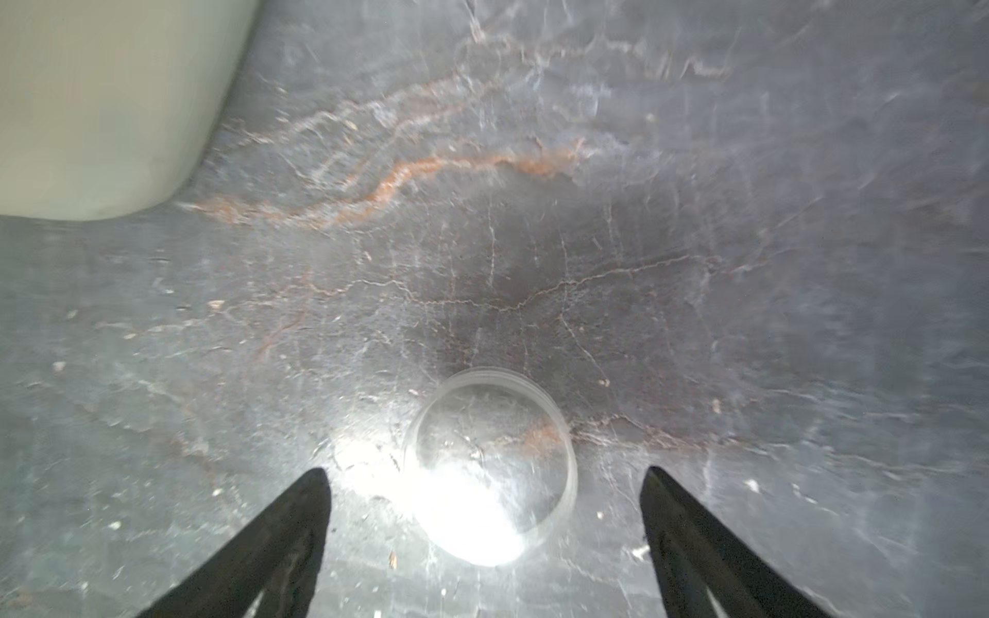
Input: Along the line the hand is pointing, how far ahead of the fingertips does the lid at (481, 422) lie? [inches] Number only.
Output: 1.7
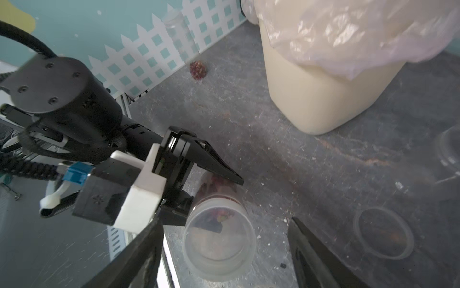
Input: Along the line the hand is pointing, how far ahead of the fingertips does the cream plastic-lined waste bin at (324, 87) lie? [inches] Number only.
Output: 6.6
